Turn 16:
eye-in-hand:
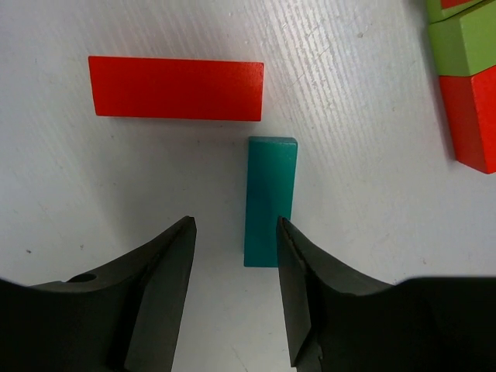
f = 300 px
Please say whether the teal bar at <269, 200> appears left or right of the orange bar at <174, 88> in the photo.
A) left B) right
B)
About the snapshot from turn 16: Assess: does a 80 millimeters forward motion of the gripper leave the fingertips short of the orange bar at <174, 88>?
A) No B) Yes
A)
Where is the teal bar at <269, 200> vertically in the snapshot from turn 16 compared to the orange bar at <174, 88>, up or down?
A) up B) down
B)
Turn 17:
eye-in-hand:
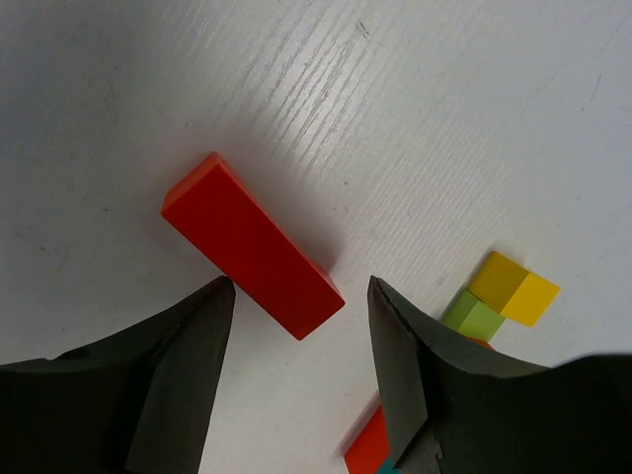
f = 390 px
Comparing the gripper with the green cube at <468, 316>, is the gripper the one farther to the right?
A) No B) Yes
A)
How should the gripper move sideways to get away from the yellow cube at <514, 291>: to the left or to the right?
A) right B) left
B)
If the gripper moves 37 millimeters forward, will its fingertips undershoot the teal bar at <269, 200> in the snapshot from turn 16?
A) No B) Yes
A)
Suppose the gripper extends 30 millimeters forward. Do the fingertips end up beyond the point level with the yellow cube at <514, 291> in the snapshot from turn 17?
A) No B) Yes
B)
